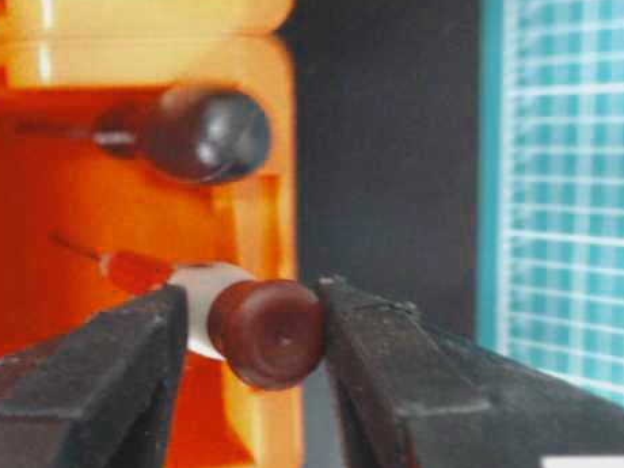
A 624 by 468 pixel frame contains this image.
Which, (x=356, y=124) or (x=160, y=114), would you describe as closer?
(x=160, y=114)

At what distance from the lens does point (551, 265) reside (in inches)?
12.69

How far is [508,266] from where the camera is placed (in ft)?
1.097

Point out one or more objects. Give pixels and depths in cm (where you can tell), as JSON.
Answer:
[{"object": "container rack", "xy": [276, 95], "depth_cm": 20.3}, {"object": "red screwdriver", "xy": [267, 333]}]

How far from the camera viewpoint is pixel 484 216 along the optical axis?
13.37 inches

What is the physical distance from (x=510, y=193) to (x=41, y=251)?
17.8cm

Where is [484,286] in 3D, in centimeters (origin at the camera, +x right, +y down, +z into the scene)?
(6.8, 2.1, 34.2)

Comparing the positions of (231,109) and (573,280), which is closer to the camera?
(231,109)

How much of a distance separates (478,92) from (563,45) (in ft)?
0.128

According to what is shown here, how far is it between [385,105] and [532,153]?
0.072 meters

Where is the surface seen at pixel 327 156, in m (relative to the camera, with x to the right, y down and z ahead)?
(0.007, -0.035, 0.395)

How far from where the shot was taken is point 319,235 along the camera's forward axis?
40.3 centimetres

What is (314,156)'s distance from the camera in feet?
1.315

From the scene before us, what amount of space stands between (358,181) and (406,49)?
61 millimetres

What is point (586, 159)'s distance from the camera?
30.9 cm

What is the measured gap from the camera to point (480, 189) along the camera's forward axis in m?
0.341

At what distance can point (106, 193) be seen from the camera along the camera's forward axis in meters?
0.290
